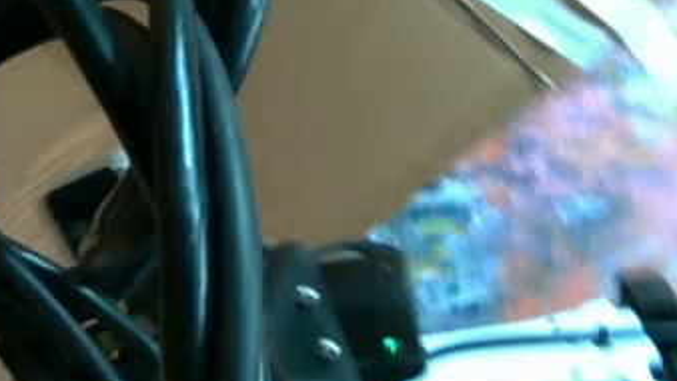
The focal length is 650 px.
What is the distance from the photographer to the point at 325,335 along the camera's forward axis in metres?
0.26

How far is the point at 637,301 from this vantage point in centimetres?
39.3

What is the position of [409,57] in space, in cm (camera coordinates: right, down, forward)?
(9.2, -17.9, 88.8)

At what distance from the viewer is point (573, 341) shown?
37.8 centimetres

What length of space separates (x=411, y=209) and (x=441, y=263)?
106 millimetres

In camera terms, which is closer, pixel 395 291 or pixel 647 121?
pixel 395 291

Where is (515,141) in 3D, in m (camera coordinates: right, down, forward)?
(0.239, -0.069, 0.946)

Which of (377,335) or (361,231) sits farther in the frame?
(361,231)

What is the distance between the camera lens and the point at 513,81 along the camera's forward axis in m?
0.90

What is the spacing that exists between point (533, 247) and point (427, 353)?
0.70 meters

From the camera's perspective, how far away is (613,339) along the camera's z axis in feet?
1.23

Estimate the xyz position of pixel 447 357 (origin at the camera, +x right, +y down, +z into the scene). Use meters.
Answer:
(0.058, 0.092, 0.381)

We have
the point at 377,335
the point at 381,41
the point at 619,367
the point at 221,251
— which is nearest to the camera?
the point at 221,251

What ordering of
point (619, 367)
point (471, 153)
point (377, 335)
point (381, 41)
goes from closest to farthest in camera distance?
point (377, 335) < point (619, 367) < point (381, 41) < point (471, 153)

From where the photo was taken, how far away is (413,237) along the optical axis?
102.3 centimetres

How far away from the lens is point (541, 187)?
978mm

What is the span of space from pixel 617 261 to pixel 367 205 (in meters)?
0.37

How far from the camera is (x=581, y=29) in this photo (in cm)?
86.5

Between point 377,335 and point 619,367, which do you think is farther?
point 619,367

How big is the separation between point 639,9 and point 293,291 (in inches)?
29.92

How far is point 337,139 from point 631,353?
62.3 centimetres

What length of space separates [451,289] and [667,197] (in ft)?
1.07

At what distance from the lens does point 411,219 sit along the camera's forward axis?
101.1 cm
